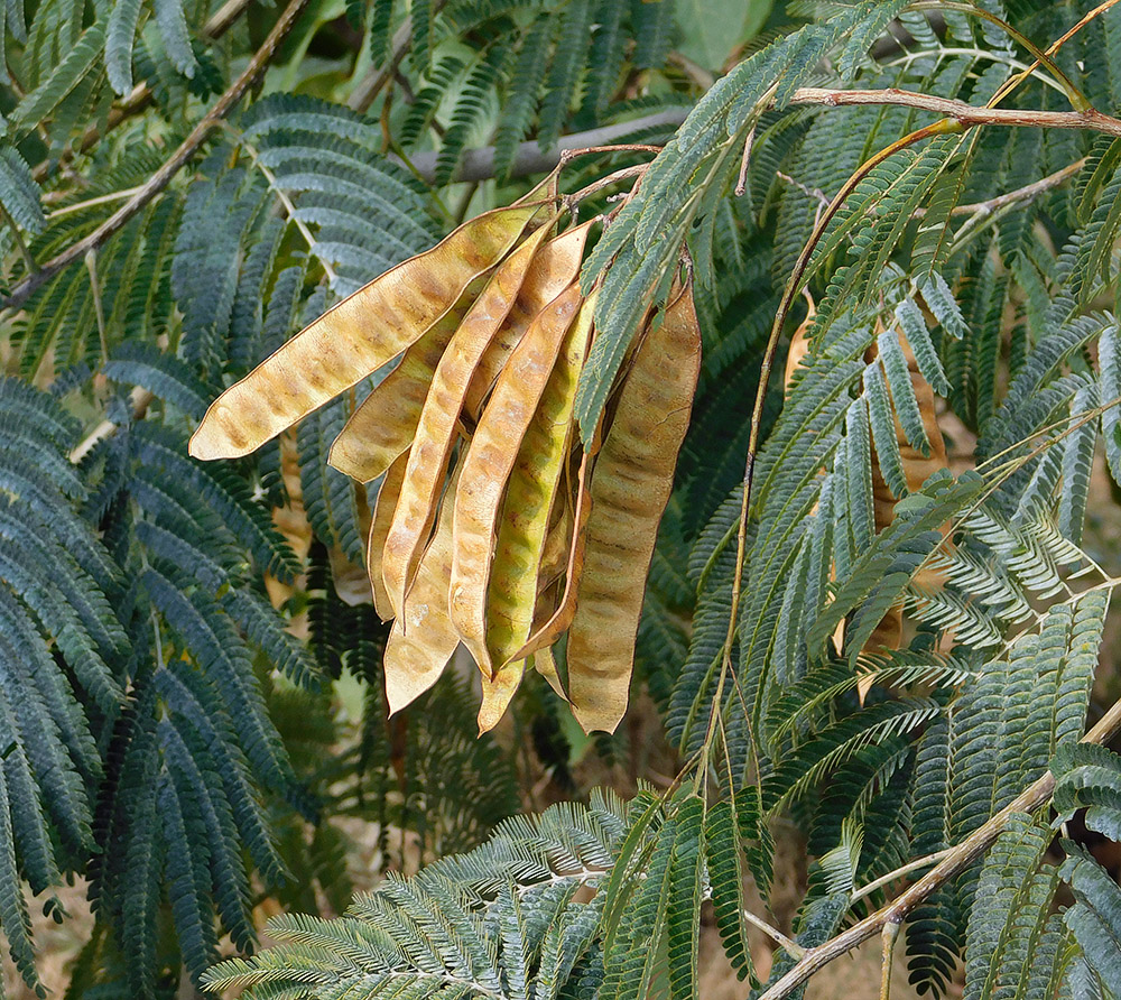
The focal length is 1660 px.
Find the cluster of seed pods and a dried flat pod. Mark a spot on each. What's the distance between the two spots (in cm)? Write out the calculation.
Cluster of seed pods: pixel (491, 455), depth ≈ 46.3 cm
Dried flat pod: pixel (631, 514), depth ≈ 49.8 cm
Offset in the image plane ≈ 4.4 cm
Depth offset = 49.8 − 46.3 = 3.5 cm
Straight-line distance = √(offset in the image plane² + depth offset²) = √(4.4² + 3.5²) = 5.6 cm
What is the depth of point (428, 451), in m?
0.48
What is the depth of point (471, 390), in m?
0.48
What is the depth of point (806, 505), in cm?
62.8
